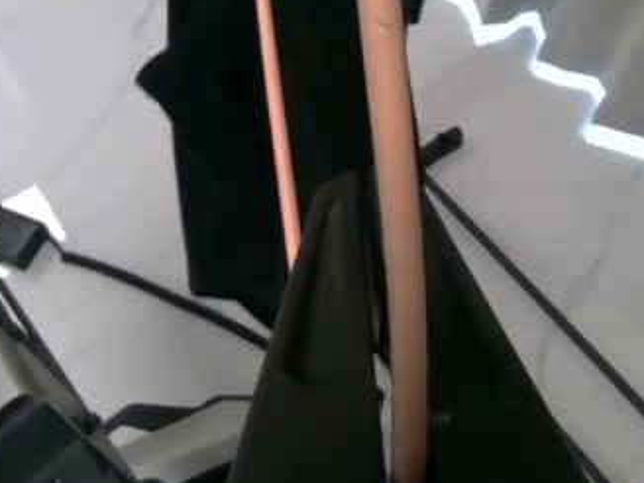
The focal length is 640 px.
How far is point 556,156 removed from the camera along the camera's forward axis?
128.4 centimetres

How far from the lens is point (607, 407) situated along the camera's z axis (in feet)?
3.554

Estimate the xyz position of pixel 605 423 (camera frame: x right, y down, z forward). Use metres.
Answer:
(0.469, 0.299, 1.074)

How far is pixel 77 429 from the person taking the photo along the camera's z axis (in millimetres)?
355

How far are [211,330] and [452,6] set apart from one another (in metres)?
0.914

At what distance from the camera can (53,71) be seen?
141.5 centimetres

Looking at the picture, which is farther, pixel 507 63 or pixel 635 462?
pixel 507 63

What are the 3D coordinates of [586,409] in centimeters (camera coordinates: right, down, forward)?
(44.1, 28.0, 108.6)

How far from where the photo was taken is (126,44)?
143.6 centimetres

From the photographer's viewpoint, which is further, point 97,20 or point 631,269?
point 97,20

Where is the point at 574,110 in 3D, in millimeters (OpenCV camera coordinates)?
(526, -275, 1321)

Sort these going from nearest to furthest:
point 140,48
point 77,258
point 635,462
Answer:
point 635,462, point 77,258, point 140,48

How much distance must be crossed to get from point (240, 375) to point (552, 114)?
82.3 cm

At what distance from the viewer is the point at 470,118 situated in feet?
4.369

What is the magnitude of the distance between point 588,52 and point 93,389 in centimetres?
116.1

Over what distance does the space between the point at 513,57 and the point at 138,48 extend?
33.32 inches

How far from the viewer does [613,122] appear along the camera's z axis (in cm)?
129.0

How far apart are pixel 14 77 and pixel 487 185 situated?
3.533 feet

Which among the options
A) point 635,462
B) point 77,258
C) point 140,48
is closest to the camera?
point 635,462

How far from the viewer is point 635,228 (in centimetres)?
121.3

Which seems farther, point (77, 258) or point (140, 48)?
point (140, 48)

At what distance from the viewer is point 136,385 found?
111.9 centimetres

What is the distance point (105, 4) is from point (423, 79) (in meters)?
0.781
